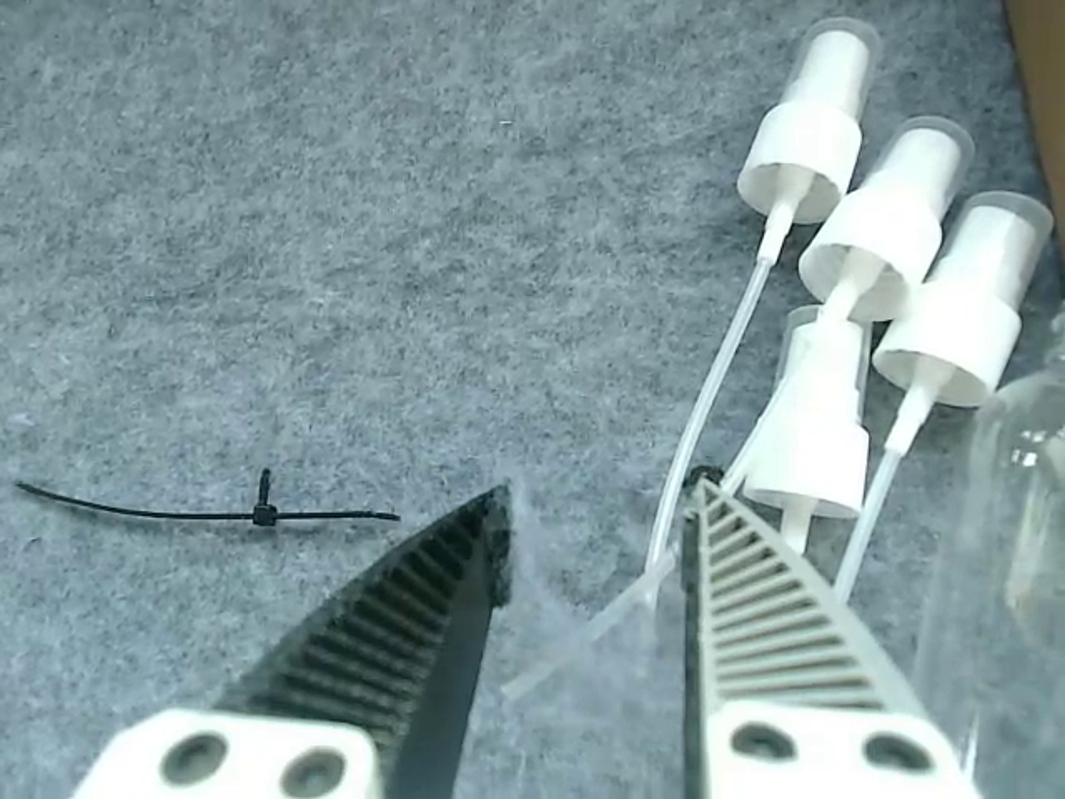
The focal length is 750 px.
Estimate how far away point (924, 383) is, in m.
0.151
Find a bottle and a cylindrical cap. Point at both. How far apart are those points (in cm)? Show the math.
Bottle: pixel (989, 673), depth: about 15.0 cm
Cylindrical cap: pixel (841, 49), depth: about 16.5 cm
Offset across the image: about 13.4 cm
Depth offset = 16.5 - 15.0 = 1.5 cm
Distance = sqrt(offset across the image^2 + depth offset^2) = sqrt(13.4^2 + 1.5^2) = 13.5 cm
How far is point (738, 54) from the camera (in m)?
0.187
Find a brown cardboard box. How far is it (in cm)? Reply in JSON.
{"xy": [1049, 92], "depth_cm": 16.0}
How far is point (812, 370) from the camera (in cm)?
15.3
